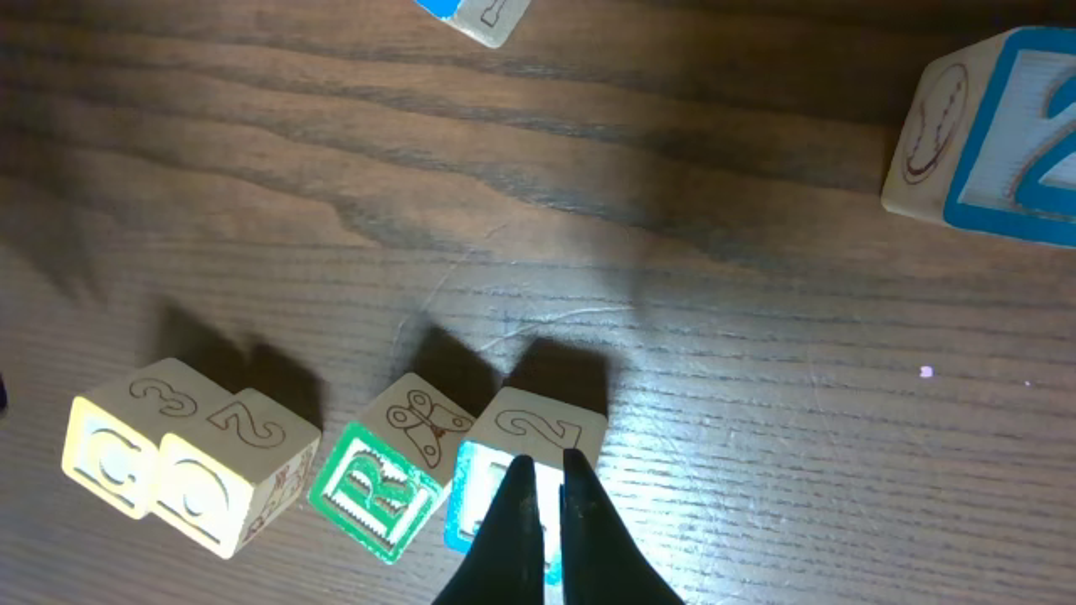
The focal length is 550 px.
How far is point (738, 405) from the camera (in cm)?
13.3
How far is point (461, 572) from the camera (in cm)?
6.1
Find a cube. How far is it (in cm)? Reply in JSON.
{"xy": [232, 461], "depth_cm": 14.3}
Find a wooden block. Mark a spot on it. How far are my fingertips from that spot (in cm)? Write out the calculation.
Where the fingertips would meet: pixel (531, 500), depth ≈ 9.5 cm
Wooden block: pixel (984, 162), depth ≈ 8.3 cm
Forward = object depth - fingertip depth = 8.3 - 9.5 = -1.2 cm
Right of the fingertips ≈ 7.0 cm
Down from the fingertips ≈ -5.6 cm
Straight-line distance = √(forward² + right² + down²) = √((-1.2)² + 7.0² + (-5.6)²) = 9.0 cm
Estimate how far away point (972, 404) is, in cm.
11.9
